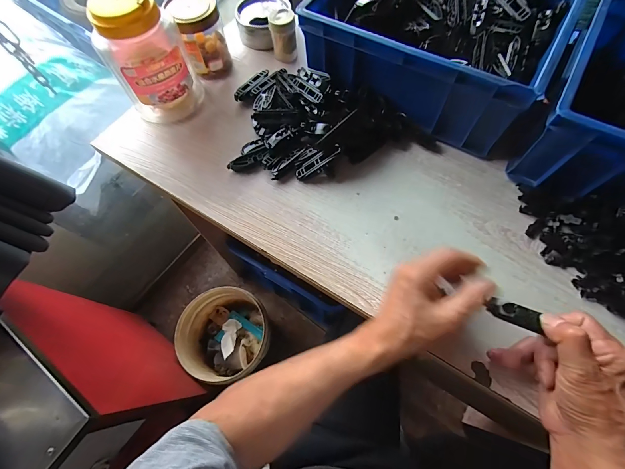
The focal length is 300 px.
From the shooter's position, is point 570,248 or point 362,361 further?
point 570,248

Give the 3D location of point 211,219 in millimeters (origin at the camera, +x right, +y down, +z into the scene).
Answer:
(-148, -22, 439)

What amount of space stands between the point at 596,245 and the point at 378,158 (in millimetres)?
295

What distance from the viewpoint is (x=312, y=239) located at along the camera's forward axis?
1.384 ft

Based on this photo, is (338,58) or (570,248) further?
(338,58)

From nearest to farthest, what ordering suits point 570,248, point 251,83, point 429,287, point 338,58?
point 429,287 → point 570,248 → point 338,58 → point 251,83

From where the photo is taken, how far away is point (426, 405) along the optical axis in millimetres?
985

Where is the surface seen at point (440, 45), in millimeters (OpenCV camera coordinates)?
(174, -258, 410)

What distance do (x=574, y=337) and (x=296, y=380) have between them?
25.7cm

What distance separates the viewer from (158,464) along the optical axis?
0.271 metres

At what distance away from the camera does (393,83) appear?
1.605ft

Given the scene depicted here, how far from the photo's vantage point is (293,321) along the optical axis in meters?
1.126

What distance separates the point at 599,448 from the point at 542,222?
26.1 cm

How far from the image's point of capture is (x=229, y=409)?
32.1cm

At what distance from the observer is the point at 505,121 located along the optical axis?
39.6 centimetres

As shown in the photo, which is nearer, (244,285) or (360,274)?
(360,274)

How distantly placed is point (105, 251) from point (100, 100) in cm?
49.5

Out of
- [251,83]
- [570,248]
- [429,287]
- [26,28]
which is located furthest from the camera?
[26,28]

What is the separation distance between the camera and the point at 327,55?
0.460 meters

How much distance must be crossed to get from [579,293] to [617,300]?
41mm

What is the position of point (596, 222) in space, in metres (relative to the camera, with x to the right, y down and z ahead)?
(0.351, -0.015, 0.378)

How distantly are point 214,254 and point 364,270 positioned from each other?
3.129ft

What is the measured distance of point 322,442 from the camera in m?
0.432
